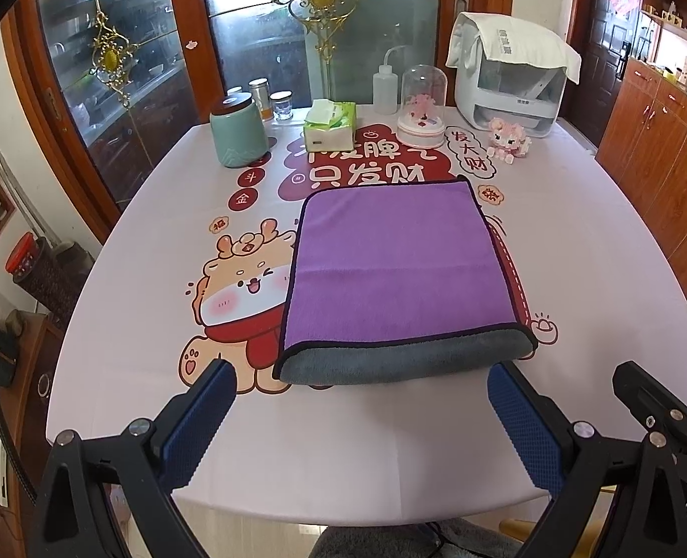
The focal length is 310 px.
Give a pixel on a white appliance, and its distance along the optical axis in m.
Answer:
(511, 78), 0.518 m

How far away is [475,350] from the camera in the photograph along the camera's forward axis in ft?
1.01

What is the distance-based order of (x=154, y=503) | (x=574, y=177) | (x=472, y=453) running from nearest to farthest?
(x=154, y=503)
(x=472, y=453)
(x=574, y=177)

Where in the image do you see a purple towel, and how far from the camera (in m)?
(391, 263), 0.406 m

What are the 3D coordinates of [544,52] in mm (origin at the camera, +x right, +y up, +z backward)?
(432, 498, -425)

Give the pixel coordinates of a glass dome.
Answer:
(422,110)

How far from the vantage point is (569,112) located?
225.0 centimetres

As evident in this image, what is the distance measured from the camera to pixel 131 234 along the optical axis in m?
0.50

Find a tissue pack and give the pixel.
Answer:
[331,125]

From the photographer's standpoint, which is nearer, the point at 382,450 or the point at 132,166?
the point at 382,450

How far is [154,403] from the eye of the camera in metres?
0.31

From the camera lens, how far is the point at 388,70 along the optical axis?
2.005 ft

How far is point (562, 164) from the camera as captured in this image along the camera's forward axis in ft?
1.81

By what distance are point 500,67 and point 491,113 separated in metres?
0.12

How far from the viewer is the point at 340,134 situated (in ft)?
1.83

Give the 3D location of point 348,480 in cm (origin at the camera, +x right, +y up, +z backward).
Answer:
(0.2, -19.7, -25.6)

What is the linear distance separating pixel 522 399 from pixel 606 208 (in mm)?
655

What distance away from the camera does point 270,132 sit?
675 mm

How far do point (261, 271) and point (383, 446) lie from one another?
273 mm

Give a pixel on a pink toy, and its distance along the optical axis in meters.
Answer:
(508,140), 0.518 meters

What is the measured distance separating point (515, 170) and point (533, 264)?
0.26 metres

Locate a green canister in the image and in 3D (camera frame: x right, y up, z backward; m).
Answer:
(238, 133), at (-0.205, 0.280, -0.524)

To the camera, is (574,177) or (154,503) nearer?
(154,503)
